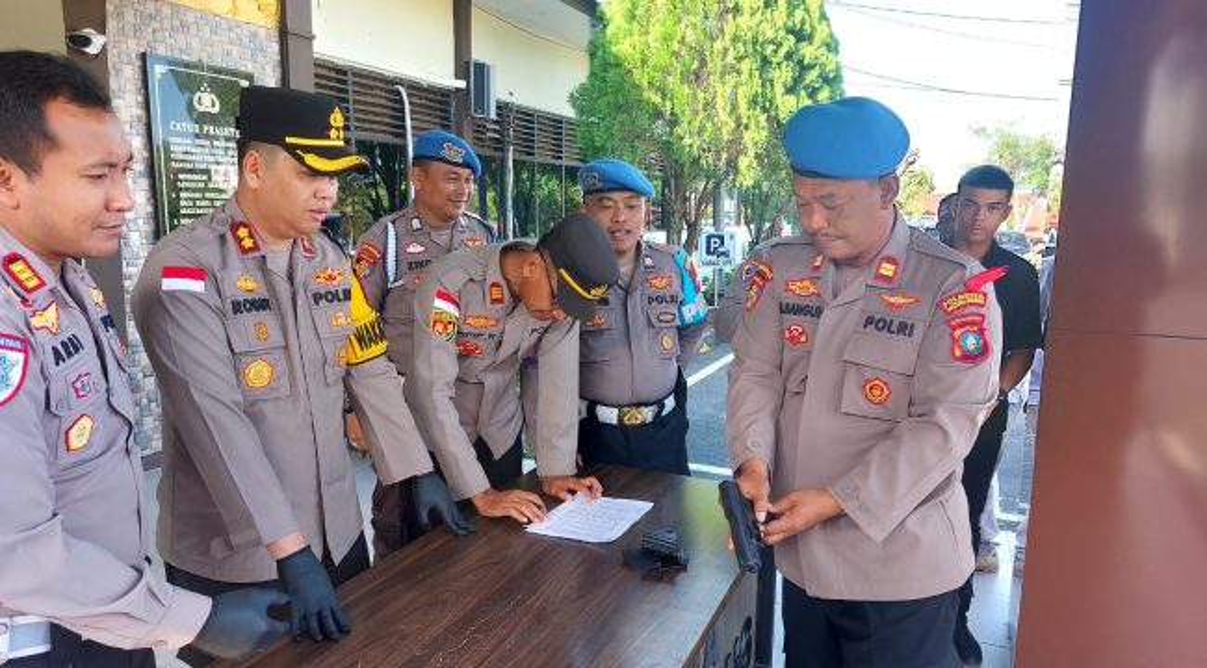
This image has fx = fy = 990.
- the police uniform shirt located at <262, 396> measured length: 0.68 m
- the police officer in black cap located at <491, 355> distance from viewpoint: 2.23 m
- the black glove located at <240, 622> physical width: 0.09 m
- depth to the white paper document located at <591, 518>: 2.00 m
